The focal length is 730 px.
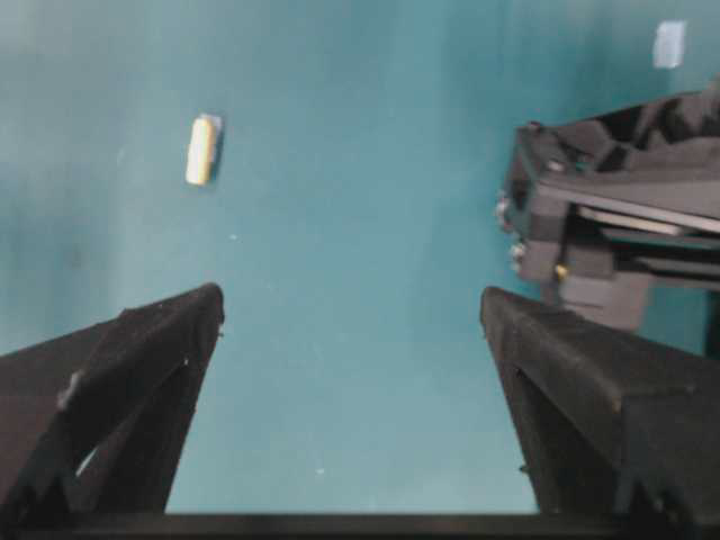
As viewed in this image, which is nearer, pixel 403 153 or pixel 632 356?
pixel 632 356

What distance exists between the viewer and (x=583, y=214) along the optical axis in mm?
224

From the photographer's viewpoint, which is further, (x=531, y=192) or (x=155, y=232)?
(x=155, y=232)

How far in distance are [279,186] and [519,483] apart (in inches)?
6.11

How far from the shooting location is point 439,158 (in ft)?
0.96

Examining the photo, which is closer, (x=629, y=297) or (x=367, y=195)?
(x=629, y=297)

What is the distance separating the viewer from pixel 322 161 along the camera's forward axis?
291 millimetres

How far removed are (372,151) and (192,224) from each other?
7.7 cm

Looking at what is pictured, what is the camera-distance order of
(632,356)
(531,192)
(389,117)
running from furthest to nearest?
(389,117) > (531,192) > (632,356)

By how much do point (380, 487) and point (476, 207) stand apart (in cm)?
12.0

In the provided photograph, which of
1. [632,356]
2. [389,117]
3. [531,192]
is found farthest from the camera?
[389,117]

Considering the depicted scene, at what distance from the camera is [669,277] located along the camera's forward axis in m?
0.23

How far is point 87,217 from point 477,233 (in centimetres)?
15.6

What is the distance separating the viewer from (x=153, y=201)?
291mm

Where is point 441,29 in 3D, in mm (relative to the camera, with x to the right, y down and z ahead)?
(34, -99, 289)

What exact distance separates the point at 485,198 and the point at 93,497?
0.21m

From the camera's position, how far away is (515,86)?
291 millimetres

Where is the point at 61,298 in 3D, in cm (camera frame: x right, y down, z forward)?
(-11.7, 0.7, 29.2)

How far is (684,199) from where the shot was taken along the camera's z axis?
0.20m

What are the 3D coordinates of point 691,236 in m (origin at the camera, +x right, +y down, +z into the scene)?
(0.103, -0.013, 0.224)

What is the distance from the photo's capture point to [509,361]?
140mm

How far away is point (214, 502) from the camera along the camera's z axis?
29.7 cm

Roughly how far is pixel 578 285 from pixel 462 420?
97 millimetres
